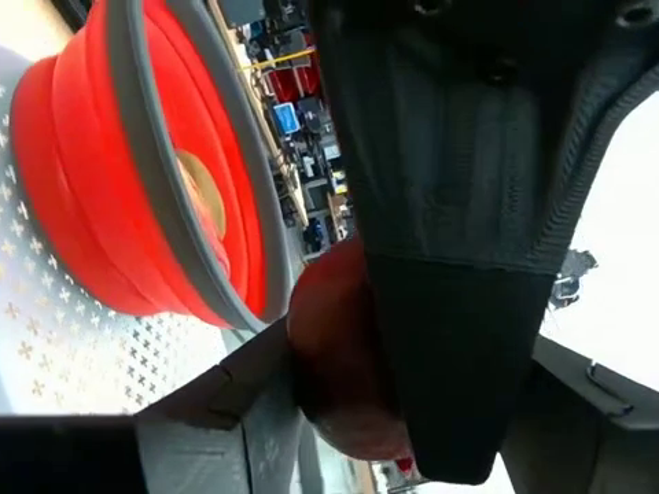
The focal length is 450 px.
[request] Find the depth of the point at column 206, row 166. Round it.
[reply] 32 cm
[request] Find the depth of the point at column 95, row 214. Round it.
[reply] 18 cm
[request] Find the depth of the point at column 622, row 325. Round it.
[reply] 363 cm
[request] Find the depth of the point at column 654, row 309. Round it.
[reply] 337 cm
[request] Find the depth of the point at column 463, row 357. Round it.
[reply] 6 cm
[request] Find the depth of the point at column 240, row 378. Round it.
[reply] 7 cm
